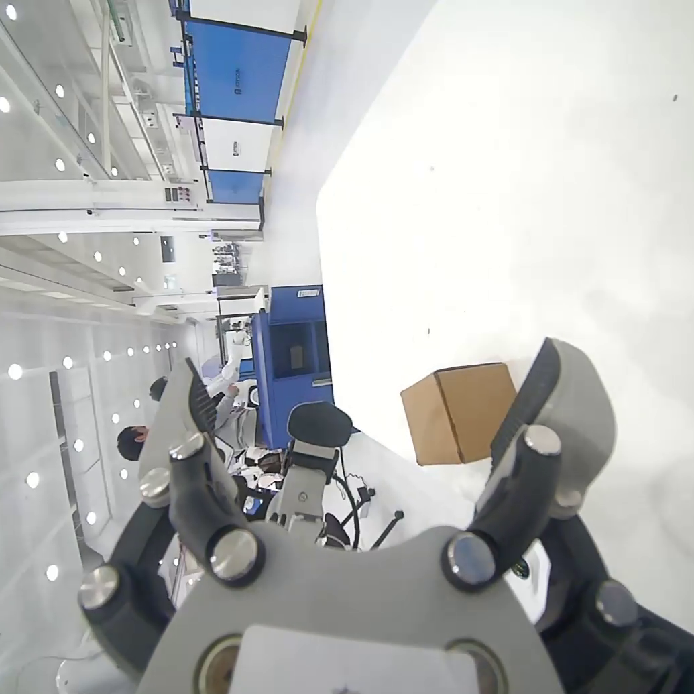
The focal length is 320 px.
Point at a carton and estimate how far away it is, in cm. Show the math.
Position in the image: (461, 413)
Edges: (451, 368), (475, 461)
Apparent span = √((475 - 451)² + (461 - 368)²) = 96 px
Real span ≈ 8.5 cm
Depth = focal length · real span / apparent span = 320 · 8.5 / 96 = 28.3 cm
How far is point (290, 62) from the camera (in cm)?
341.1
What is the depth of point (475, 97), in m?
0.332
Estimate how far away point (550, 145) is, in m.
0.263
